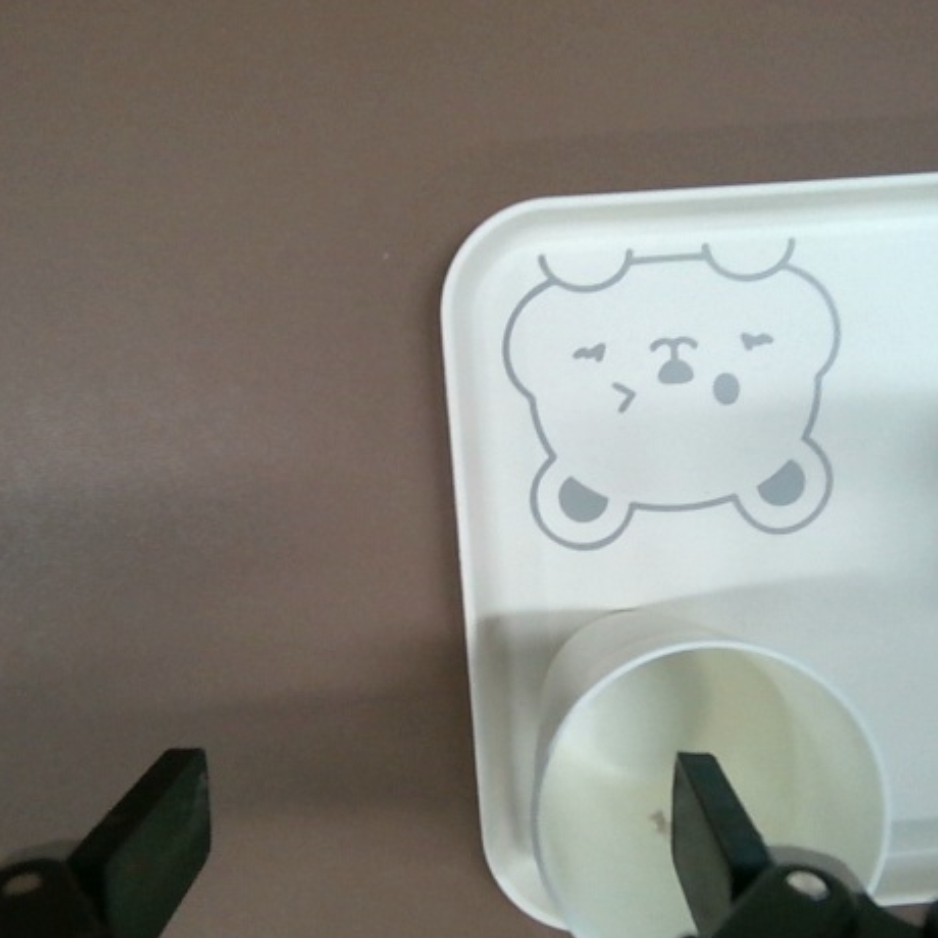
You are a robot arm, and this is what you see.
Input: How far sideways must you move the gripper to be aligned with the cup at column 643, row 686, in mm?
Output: Right by 58 millimetres.
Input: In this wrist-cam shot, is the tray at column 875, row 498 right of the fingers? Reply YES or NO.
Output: YES.
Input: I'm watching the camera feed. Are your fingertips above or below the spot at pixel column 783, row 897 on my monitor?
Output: Above.
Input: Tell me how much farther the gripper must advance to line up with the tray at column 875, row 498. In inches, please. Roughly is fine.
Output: 3 inches.
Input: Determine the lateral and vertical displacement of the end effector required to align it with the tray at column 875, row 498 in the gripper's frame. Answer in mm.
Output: Right by 131 millimetres and up by 54 millimetres.
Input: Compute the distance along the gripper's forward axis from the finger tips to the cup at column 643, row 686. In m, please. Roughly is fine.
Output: 0.08 metres.
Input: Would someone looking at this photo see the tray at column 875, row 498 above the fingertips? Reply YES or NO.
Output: YES.
